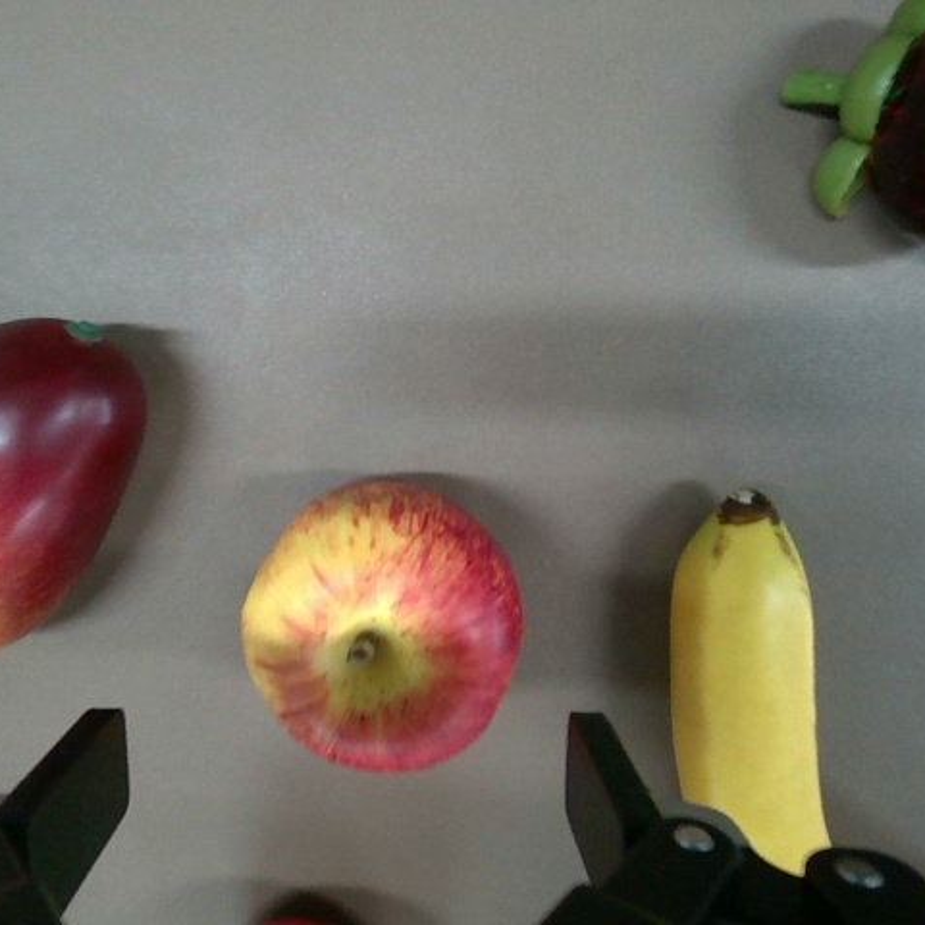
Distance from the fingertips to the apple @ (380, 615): 3 cm.
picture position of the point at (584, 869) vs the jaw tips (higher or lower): Lower.
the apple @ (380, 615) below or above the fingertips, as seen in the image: Above.
